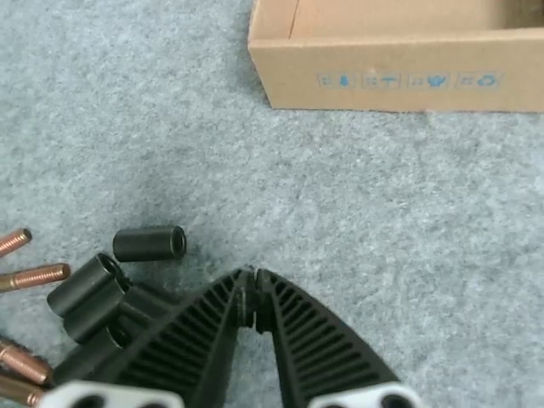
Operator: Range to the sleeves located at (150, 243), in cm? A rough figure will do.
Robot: The sleeves located at (150, 243) sits about 20 cm away.
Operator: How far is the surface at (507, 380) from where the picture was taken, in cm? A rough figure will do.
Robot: Its depth is about 15 cm.
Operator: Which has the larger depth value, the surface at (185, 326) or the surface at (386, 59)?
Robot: Looks like the surface at (386, 59).
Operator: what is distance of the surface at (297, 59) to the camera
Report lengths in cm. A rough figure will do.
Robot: 19 cm from the camera.
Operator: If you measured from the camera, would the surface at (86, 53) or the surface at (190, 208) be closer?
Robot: It's the surface at (190, 208).
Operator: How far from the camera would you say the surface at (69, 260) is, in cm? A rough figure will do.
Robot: I'd say 22 cm.
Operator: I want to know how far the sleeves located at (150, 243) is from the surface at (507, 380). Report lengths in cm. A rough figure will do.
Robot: I'd say 17 cm.
